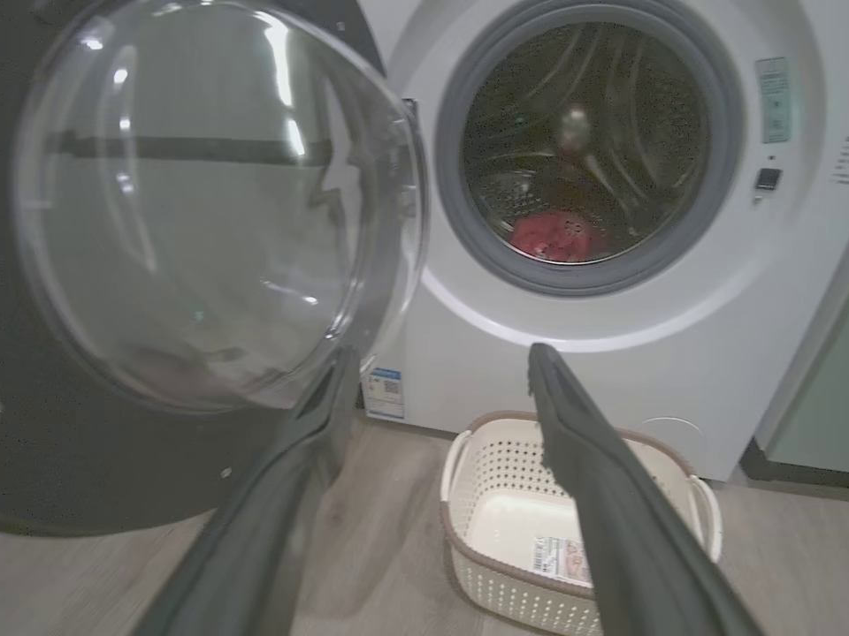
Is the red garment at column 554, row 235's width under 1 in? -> no
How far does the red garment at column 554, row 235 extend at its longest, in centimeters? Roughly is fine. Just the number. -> 10
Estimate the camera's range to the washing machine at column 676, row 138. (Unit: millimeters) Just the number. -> 453
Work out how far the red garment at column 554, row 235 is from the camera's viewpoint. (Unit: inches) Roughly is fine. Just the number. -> 22
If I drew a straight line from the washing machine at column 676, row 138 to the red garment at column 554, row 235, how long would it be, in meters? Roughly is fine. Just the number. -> 0.17
